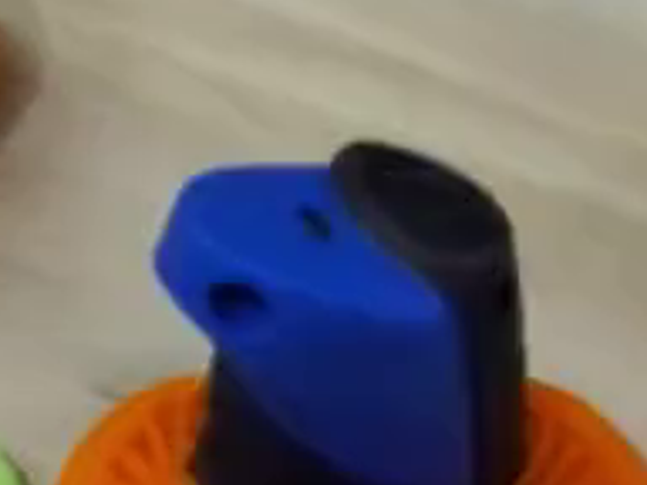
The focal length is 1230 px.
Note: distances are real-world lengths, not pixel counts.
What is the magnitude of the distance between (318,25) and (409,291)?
0.541 meters

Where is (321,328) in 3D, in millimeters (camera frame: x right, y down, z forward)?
(0, 11, 153)

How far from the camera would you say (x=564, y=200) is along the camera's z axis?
2.022 feet

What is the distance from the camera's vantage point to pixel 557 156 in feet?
2.059

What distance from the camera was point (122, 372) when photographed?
23.63 inches

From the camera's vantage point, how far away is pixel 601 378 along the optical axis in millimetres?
572

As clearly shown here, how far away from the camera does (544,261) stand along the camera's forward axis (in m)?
0.603

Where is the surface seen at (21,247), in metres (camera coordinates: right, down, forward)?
(-0.155, 0.003, 0.638)

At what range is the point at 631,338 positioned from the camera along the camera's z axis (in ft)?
1.903

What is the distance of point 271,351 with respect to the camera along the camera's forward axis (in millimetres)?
157

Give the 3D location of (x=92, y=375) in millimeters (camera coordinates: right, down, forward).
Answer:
(-113, 65, 601)

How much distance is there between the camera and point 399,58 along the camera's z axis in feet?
2.182

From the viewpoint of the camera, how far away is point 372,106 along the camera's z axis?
2.142 ft
